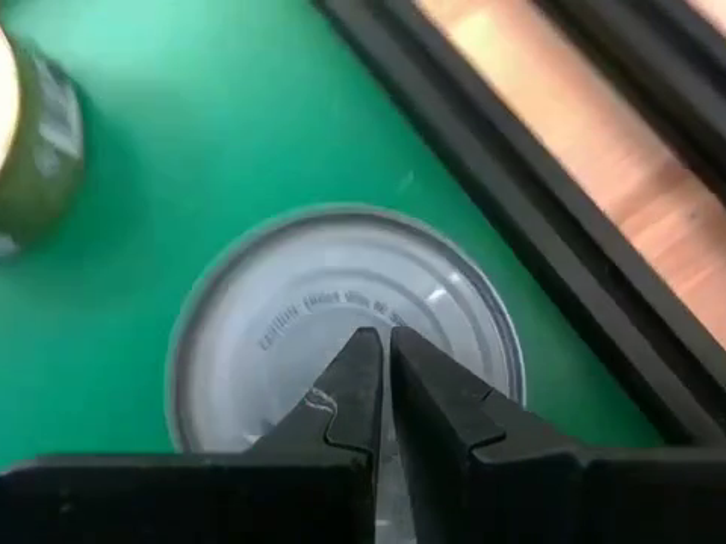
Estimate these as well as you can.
Distance of the spot at (27,432) from the lens (centimeters)? Digits only. 16.1
Is distance camera to the spot at (688,238) smaller than 9.1 cm? Answer yes or no. No
Tell me the distance between the spot at (449,56) and the spot at (449,378). In centimeters, please. Digits only. 10.8
What's the z-distance of the spot at (449,56) from the camera (centimeters)? Digits only. 14.9
Need depth of the spot at (449,378) from the camera. In centimeters, please. Digits only. 8.0
What is the depth value of the spot at (292,425) (centimeters)? Digits only. 6.4
